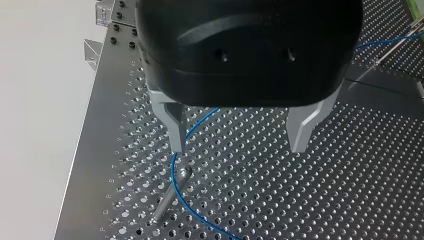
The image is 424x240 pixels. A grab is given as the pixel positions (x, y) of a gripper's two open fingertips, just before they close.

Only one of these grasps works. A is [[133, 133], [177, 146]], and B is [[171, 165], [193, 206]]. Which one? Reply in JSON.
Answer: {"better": "B", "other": "misses"}

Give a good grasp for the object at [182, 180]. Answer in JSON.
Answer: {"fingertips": [[160, 185], [194, 190]]}

